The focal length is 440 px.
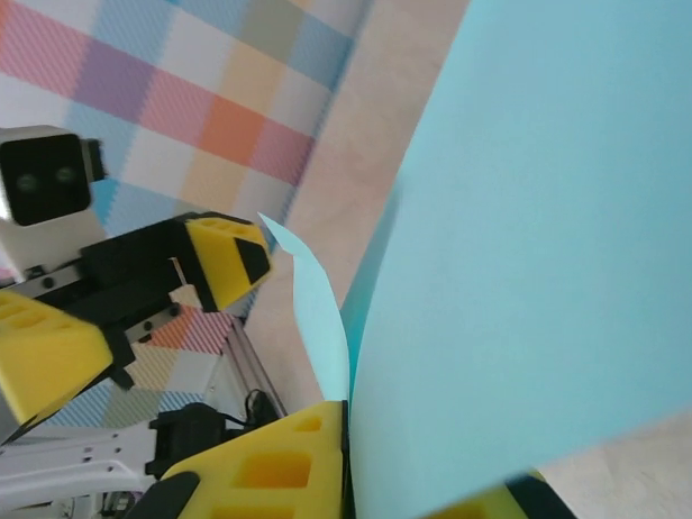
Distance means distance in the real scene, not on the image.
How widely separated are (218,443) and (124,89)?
19.59 inches

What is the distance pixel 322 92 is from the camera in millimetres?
754

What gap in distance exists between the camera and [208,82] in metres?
0.667

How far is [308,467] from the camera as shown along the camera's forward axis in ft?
0.223

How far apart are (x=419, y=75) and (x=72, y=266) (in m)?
0.425

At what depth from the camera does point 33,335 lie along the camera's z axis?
150 mm

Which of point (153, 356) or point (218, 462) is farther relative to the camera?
point (153, 356)

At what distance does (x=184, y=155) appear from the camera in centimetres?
68.7

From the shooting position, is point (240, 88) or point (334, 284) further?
point (240, 88)

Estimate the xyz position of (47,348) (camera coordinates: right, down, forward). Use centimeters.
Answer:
(-10.3, 3.1, 15.1)

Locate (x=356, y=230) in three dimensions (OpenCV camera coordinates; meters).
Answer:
(0.013, -0.035, 0.540)

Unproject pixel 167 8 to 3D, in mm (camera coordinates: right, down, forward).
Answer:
(-251, -355, 614)

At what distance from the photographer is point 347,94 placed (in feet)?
2.170

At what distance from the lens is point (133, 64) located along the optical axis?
0.616 m

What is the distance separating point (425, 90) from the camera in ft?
1.624

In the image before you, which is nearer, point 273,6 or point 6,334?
point 6,334

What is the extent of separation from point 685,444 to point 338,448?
241 mm

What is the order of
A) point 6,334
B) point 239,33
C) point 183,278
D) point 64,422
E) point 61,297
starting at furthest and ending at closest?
point 64,422, point 239,33, point 183,278, point 61,297, point 6,334

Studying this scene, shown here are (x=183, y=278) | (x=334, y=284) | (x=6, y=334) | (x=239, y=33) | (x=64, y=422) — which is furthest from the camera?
(x=64, y=422)

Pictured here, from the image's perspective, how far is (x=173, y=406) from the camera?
827 mm

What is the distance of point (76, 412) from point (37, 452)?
316mm

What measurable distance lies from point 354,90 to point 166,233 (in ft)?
1.504

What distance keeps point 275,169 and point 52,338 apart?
2.090 ft
